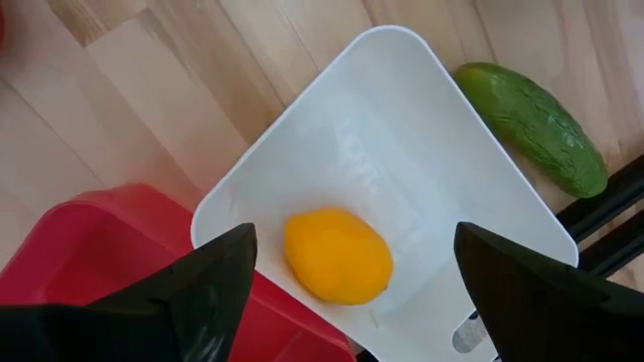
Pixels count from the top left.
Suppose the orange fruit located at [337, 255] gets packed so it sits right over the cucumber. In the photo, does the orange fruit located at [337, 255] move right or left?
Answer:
Right.
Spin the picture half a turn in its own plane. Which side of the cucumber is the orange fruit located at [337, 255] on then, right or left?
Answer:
Right.
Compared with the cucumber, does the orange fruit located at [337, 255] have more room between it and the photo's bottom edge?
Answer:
No.
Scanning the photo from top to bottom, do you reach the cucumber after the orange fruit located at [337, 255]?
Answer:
No.
